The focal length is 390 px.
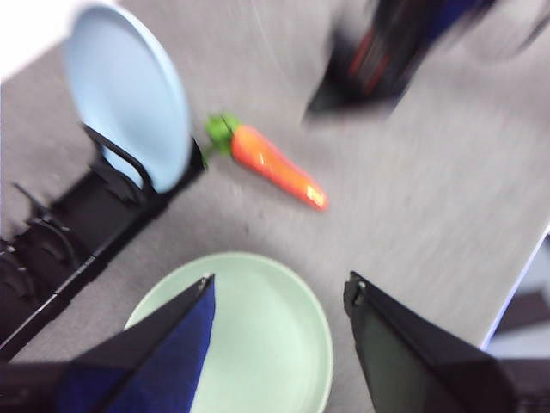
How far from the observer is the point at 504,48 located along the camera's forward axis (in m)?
0.531

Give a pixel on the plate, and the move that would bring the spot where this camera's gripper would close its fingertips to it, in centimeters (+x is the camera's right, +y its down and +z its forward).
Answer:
[258,335], offset (-2.3, 9.4, 25.3)

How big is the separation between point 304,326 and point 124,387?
31.5 cm

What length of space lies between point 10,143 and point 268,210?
1.334 feet

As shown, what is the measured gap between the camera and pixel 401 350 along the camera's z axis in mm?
88

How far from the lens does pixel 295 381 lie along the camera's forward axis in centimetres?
35.2

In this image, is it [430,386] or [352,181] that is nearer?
[430,386]

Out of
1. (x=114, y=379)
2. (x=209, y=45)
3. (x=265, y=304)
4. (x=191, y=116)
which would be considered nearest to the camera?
(x=114, y=379)

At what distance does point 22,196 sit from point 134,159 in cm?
21.0

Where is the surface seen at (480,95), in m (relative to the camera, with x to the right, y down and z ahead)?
(0.252, -0.142, 0.497)

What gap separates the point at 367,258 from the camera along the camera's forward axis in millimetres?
406

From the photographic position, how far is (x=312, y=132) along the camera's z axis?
503mm

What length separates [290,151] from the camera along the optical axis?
0.492 metres

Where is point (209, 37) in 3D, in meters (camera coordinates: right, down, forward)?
(-0.116, -0.273, 0.632)

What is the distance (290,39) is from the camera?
0.605 metres

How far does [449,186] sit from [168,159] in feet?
1.029

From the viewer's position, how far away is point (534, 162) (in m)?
0.438

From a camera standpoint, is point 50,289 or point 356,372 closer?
point 356,372
